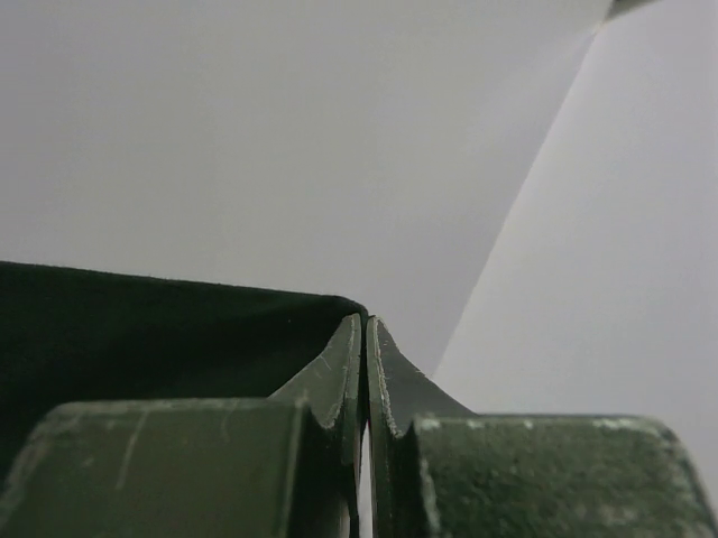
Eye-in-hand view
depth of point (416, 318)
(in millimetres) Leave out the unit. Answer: 711
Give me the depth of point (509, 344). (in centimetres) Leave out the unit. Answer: 60.2
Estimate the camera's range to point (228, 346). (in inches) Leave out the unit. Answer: 6.6
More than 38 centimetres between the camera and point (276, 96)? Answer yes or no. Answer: yes
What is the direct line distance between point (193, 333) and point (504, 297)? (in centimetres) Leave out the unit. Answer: 54.5
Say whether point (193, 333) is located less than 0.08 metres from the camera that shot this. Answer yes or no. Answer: no
